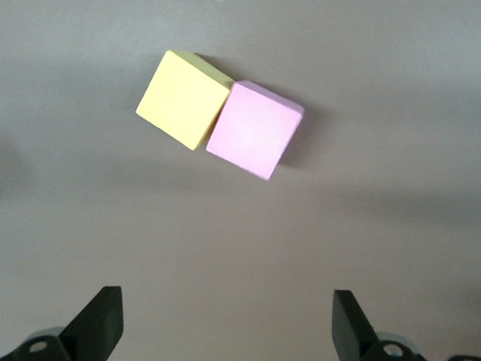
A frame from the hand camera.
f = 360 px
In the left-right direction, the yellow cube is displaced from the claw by 4 cm left.
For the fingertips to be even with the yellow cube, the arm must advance 14 cm.
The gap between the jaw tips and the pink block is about 16 cm.
